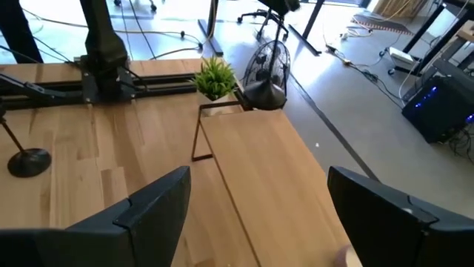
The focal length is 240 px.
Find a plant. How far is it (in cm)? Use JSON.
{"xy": [215, 81], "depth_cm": 61.8}
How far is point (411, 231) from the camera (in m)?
0.062
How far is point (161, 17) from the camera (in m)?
2.782
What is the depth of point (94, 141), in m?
0.561
